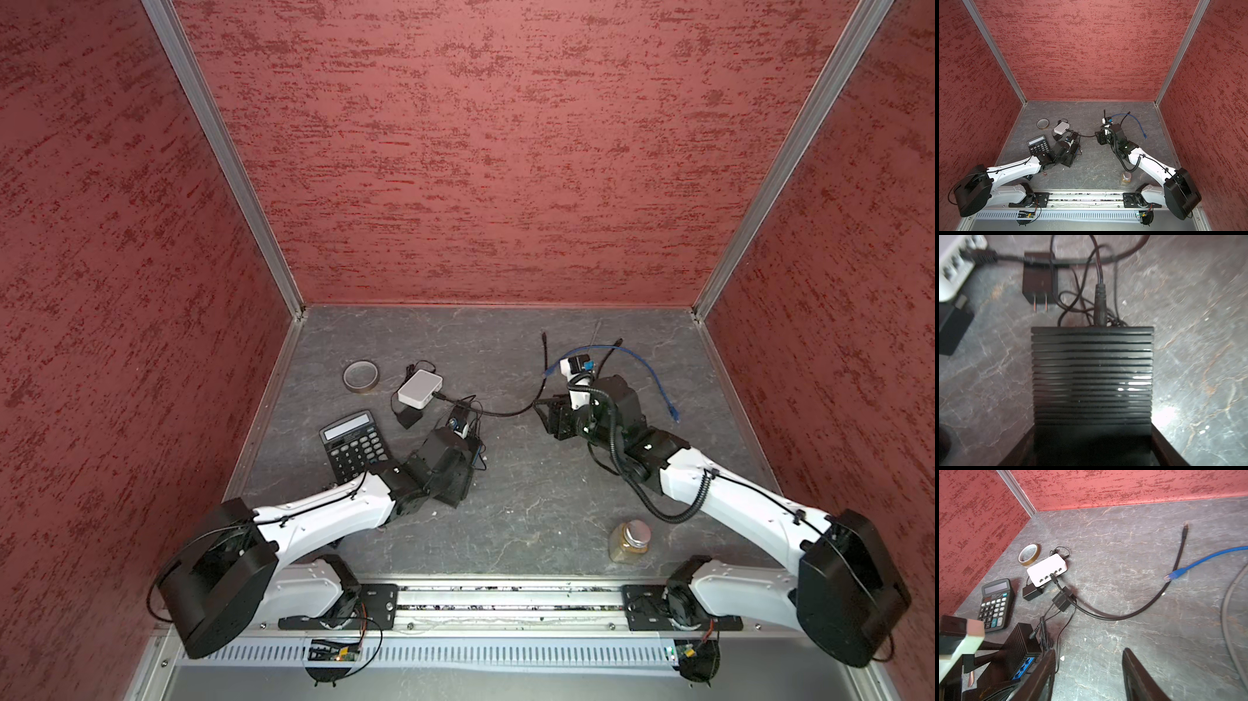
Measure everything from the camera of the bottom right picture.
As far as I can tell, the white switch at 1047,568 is 36.7 cm from the camera.
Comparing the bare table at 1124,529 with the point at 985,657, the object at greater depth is the bare table at 1124,529.
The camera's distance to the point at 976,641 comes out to 15.8 cm.
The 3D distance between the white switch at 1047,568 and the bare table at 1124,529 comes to 25.3 cm.
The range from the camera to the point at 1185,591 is 26.3 cm.
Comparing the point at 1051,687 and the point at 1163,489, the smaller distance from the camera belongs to the point at 1051,687.
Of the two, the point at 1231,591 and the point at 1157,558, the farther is the point at 1157,558.
